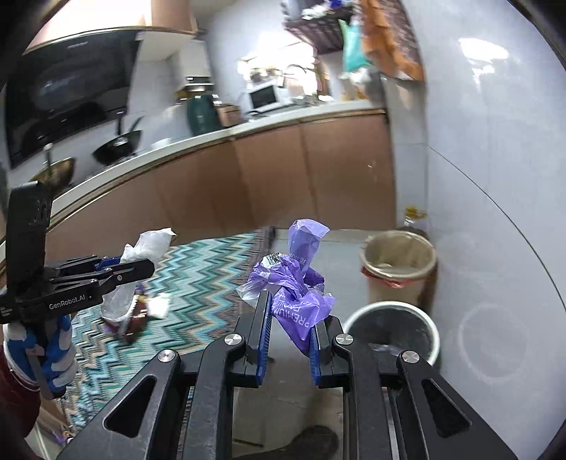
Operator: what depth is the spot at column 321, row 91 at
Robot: 132.9 centimetres.
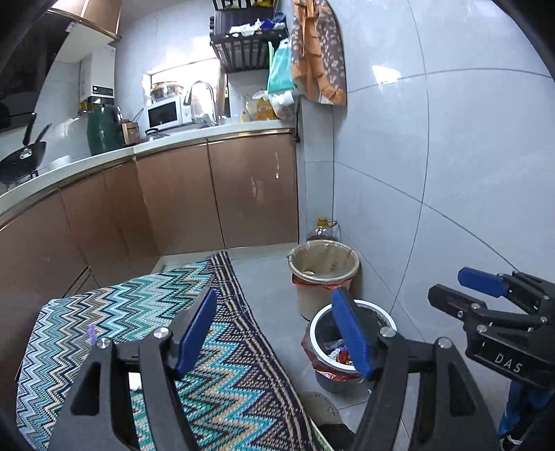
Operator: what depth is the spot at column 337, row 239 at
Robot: 98.5 centimetres.
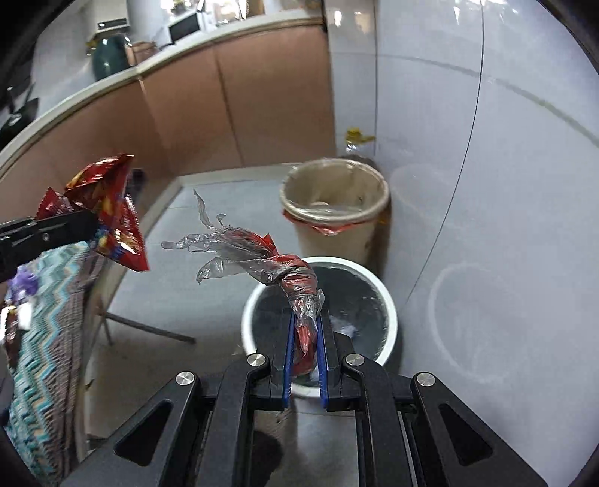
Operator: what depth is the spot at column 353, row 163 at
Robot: 61.8 centimetres.
